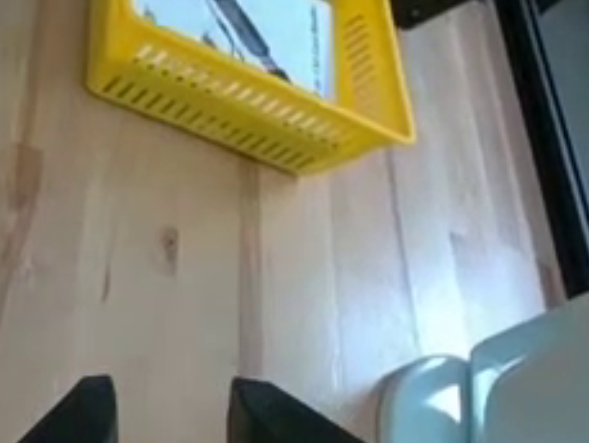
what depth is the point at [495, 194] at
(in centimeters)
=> I'd estimate 54.5 centimeters.
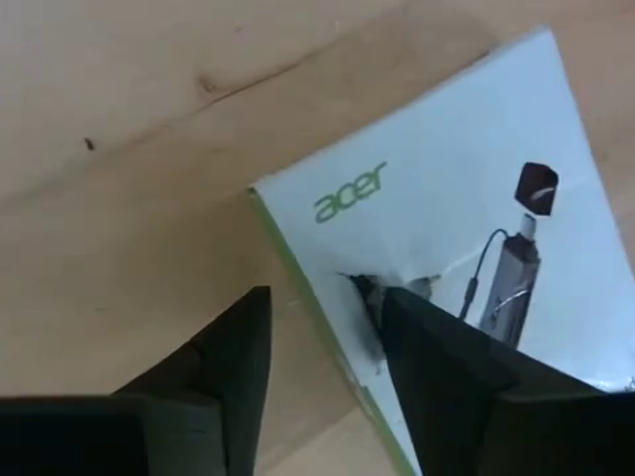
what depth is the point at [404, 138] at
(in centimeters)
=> I'd estimate 10.5 centimeters.
